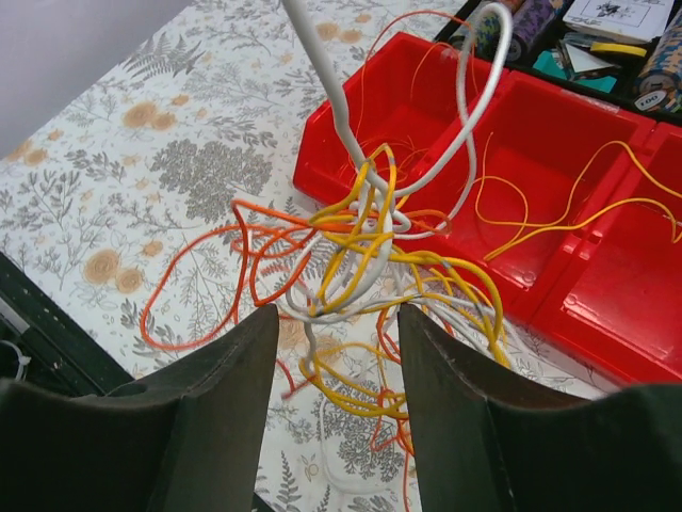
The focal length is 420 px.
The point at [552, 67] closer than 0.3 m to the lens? No
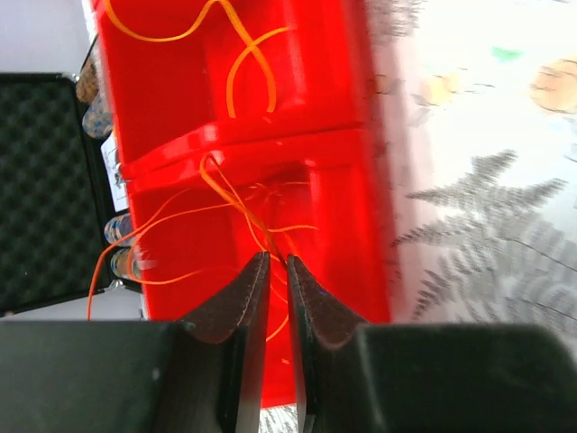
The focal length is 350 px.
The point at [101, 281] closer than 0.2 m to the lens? No
